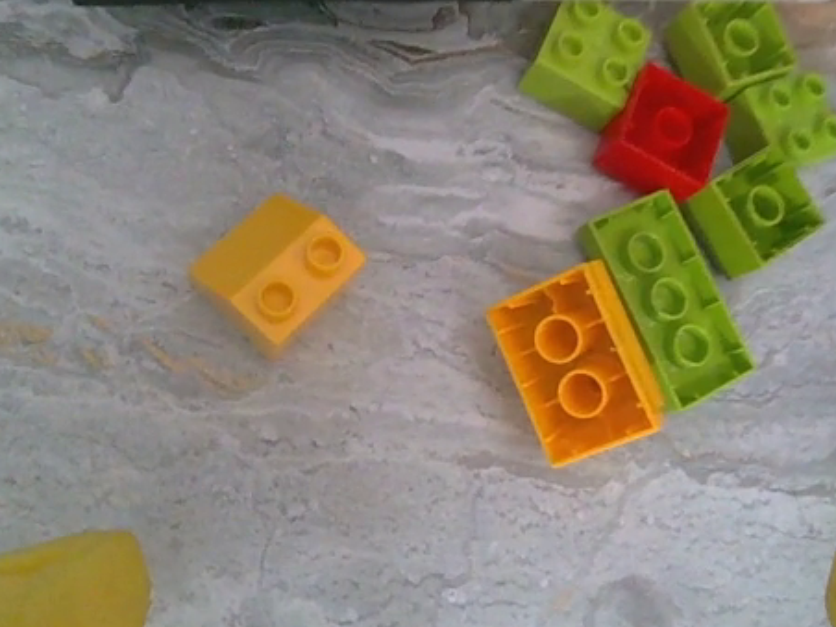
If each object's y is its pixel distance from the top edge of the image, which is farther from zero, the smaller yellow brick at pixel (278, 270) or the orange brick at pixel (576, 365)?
The orange brick
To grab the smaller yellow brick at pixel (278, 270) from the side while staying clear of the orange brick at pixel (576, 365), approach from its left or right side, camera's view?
Left
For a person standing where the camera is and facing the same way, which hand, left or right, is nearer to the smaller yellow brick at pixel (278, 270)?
Left
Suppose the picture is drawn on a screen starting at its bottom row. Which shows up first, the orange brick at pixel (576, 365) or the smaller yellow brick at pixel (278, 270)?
The orange brick
